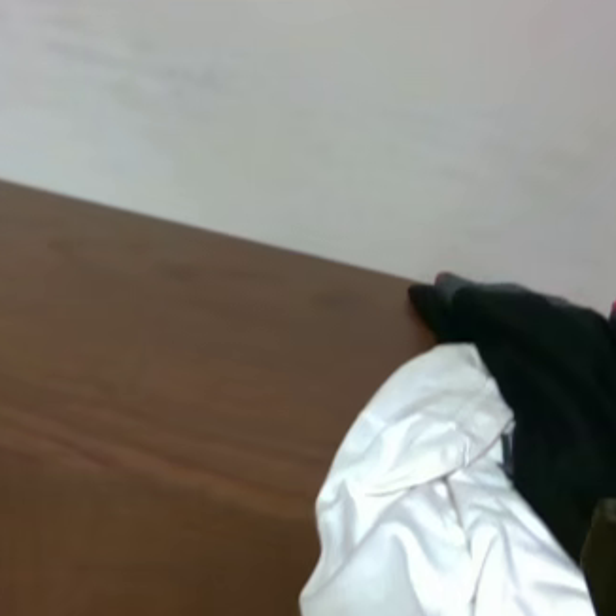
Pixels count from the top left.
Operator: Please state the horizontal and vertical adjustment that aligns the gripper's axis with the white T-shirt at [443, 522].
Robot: Right: 7.9 cm, down: 14.7 cm.
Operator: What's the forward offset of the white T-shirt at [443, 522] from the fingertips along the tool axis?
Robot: Approximately 16.5 cm.
